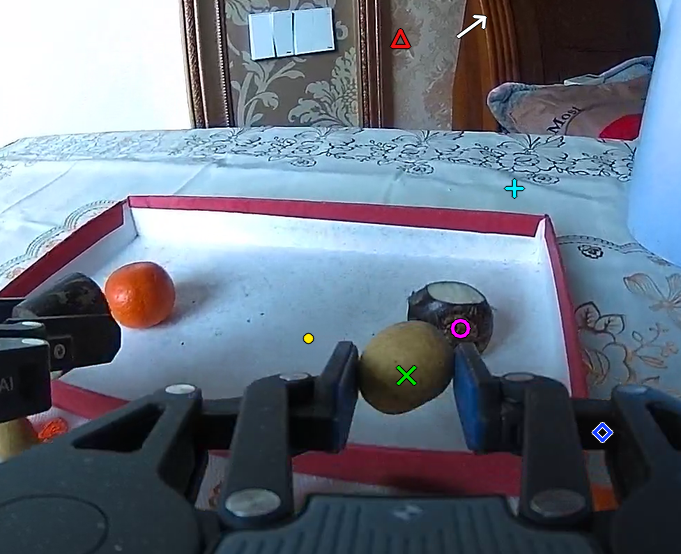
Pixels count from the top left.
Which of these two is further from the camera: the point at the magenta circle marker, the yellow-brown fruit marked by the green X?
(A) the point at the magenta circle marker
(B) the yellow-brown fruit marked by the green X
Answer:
(A)
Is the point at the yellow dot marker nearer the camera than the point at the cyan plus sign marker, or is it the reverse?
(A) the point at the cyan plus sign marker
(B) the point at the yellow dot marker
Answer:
(B)
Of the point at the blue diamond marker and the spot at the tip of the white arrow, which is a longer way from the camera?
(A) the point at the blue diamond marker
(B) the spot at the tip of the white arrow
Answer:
(B)
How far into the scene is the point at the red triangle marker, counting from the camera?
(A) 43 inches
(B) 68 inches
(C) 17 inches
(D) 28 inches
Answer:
(A)
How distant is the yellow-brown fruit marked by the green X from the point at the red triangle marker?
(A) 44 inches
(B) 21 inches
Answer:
(A)
